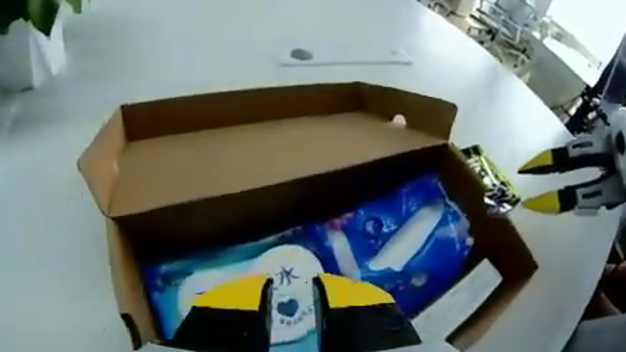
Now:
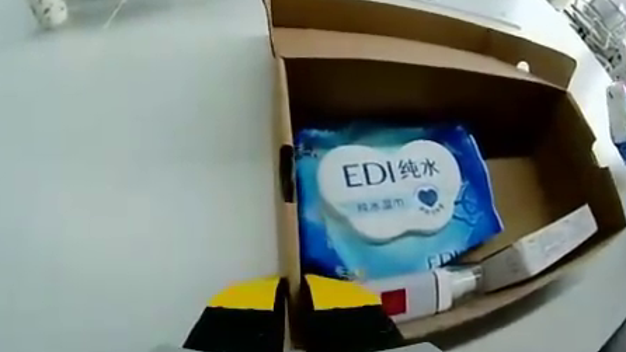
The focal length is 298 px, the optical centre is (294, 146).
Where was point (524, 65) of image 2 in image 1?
[400, 118]
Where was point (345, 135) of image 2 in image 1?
[200, 259]
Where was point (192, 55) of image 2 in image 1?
[70, 176]
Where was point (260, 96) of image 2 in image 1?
hidden
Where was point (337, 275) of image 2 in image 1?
out of view
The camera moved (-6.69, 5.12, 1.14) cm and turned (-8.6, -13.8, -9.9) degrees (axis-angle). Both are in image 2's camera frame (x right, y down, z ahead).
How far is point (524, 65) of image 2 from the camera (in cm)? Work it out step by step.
In image 1: (400, 118)
Lens distortion: too large to triangulate
Depth ≈ 26.3 cm
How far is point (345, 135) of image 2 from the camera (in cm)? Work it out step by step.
In image 1: (200, 259)
Lens distortion: too large to triangulate
Depth ≈ 21.2 cm
